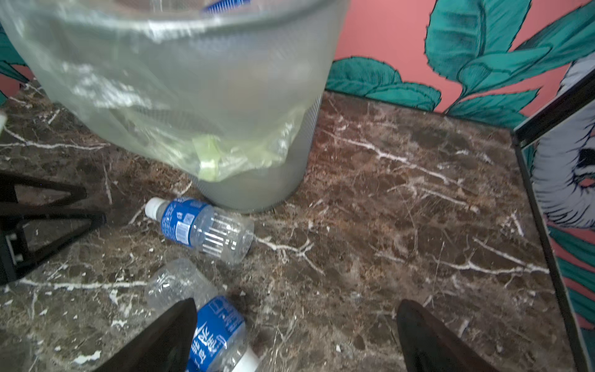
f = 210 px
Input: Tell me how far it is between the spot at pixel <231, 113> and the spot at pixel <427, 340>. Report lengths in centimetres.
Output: 15.3
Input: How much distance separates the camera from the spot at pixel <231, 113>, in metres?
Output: 0.146
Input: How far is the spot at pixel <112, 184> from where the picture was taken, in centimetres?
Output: 37.9
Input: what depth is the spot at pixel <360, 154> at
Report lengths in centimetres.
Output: 42.9
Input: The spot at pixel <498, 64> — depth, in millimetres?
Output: 417
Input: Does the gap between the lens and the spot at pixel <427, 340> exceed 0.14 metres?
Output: nope
